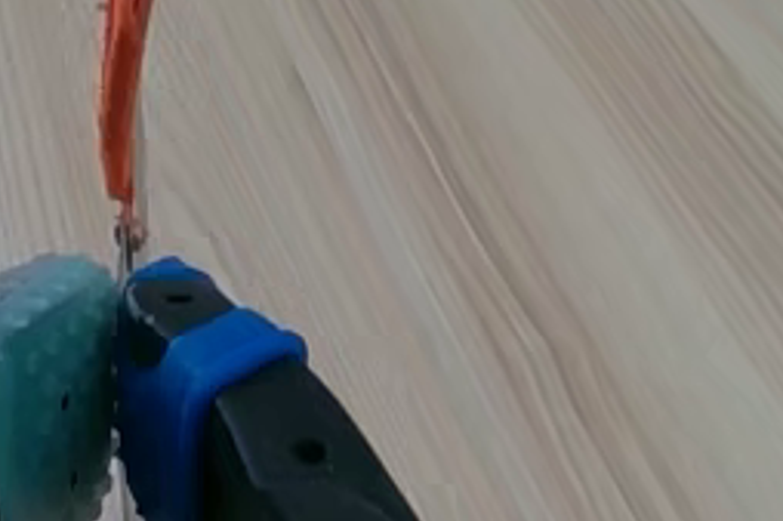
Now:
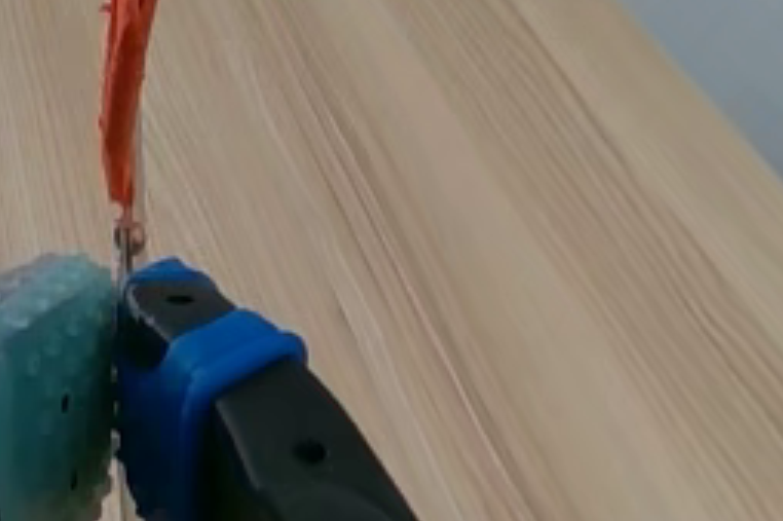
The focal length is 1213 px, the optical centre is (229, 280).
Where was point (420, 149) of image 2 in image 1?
out of view
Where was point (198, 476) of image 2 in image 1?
on the gripper
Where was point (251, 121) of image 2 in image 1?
out of view
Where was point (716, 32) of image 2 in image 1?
out of view
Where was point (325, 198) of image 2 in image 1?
out of view
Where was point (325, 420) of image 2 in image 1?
on the gripper
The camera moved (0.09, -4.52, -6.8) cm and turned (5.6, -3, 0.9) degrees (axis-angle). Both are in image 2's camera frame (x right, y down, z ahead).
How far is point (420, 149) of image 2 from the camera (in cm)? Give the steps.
Match in image 1: out of view, so can't triangulate
Depth ≈ 61.6 cm
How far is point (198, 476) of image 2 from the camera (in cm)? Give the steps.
Match in image 1: it moves with the camera, so can't triangulate
Depth ≈ 10.2 cm
